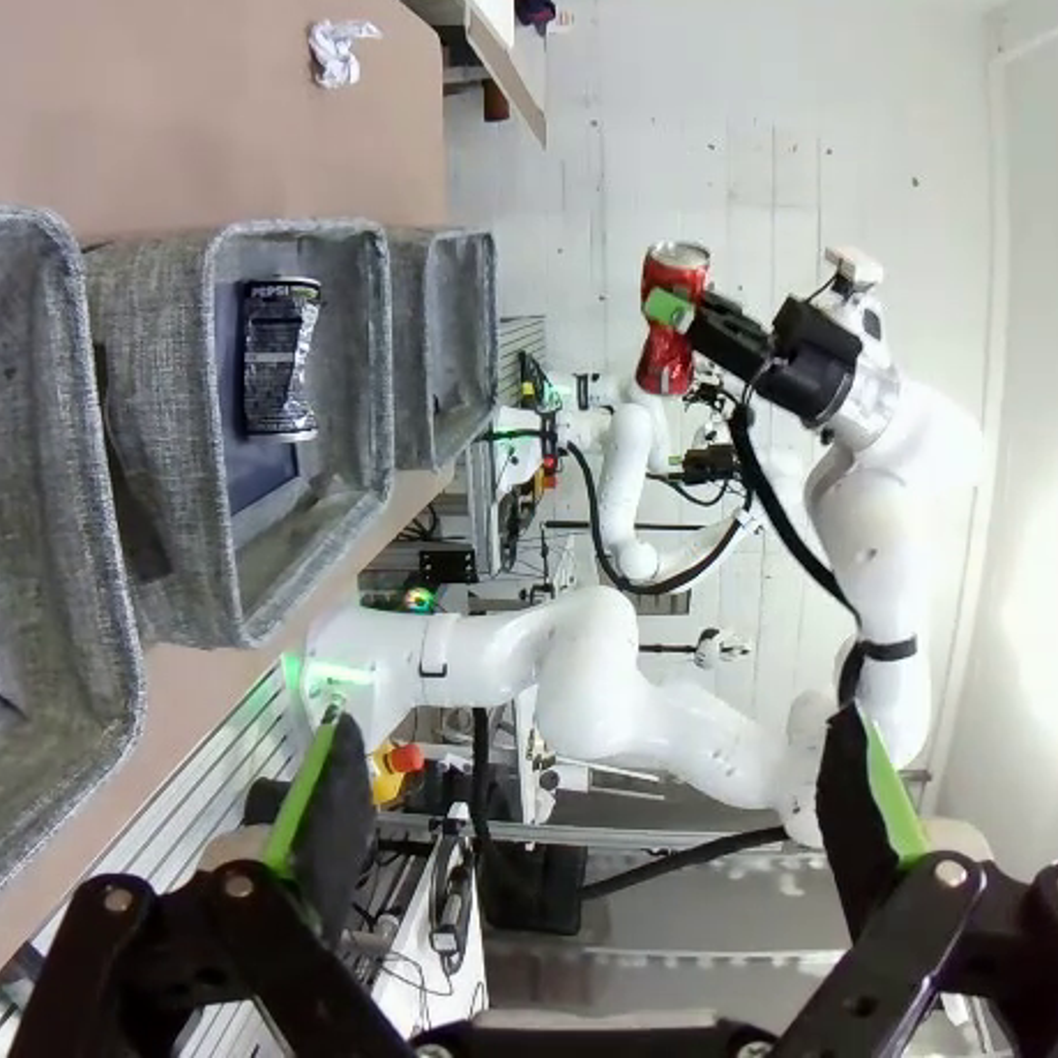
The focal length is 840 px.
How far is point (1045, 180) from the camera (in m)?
2.468
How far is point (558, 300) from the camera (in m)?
3.260
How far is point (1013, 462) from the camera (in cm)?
299.3
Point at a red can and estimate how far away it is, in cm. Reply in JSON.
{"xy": [674, 263], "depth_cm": 62.0}
